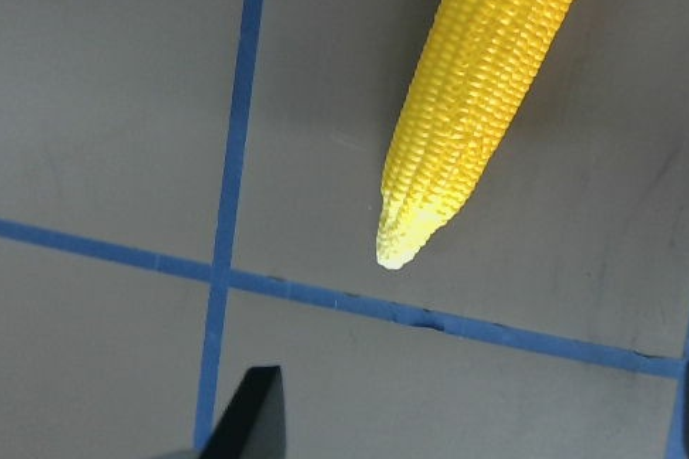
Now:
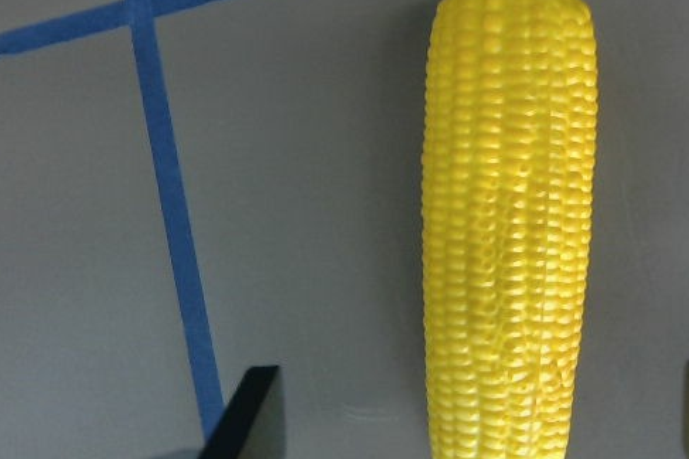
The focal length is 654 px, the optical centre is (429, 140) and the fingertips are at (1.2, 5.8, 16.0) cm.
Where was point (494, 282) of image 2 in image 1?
[465, 74]
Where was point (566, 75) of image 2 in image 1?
out of view
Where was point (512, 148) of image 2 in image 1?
out of view
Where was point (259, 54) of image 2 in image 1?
out of view
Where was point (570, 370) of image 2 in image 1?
[489, 150]
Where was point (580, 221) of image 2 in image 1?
[533, 60]
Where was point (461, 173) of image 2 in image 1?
out of view
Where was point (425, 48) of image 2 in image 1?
out of view
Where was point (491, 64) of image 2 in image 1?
out of view
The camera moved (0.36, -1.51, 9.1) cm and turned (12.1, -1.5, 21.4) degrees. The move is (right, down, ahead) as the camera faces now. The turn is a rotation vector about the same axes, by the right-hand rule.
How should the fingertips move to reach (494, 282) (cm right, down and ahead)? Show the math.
In image 1: (465, 74)
Lens distortion: small
With the camera's turn undone = (465, 74) rotated by (-12.1, 1.5, -21.4) degrees = (481, 198)
Disparity in y = 198 − 282 = -84 px
Pixels from centre = 198 − 140 = 58 px
Depth = (focal length × move down − pixels from centre × move ahead) / disparity = (654 × (-1.51) − 58 × 9.1) / (-84) = (-987.54 − 527.8) / (-84) = -1515.34 / (-84) = 18.0 cm
Right of the camera = (x − centre x) × depth / focal length = (494 − 429) × 18.0 / 654 = 1.8 cm
Down from the camera = (y − centre y) × depth / focal length = (282 − 140) × 18.0 / 654 = 3.9 cm
Offset = (right, down, depth) − fingertips = (1.8, 3.9, 18.0) − (1.2, 5.8, 16.0) = (0.6, -1.9, 2.0) cm
Between the fingers? no
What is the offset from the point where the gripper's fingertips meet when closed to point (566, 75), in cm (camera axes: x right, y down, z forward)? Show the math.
In image 1: out of view, so can't triangulate
Estimated depth ≈ 18.3 cm
Right of the camera = (x − centre x) × depth / focal length = (566 − 429) × 18.3 / 654 = 3.8 cm
Down from the camera = (y − centre y) × depth / focal length = (75 − 140) × 18.3 / 654 = -1.8 cm
Offset = (right, down, depth) − fingertips = (3.8, -1.8, 18.3) − (1.2, 5.8, 16.0) = (2.6, -7.6, 2.3) cm
Between the fingers? no
